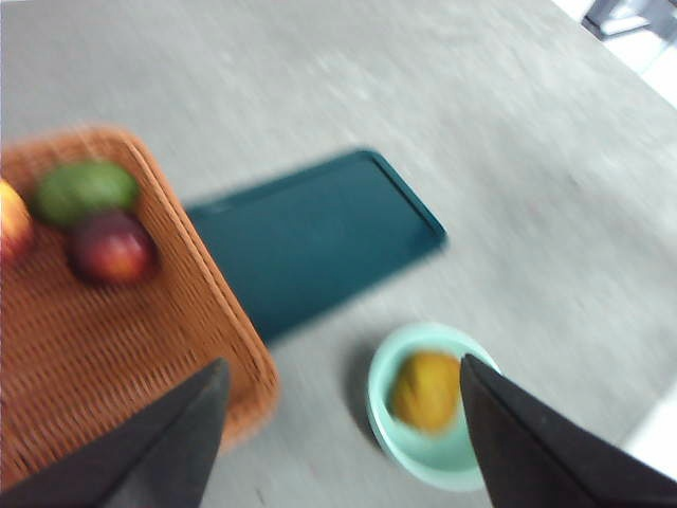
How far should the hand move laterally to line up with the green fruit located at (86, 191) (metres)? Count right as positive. -0.207
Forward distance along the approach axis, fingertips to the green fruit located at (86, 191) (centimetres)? 27.1
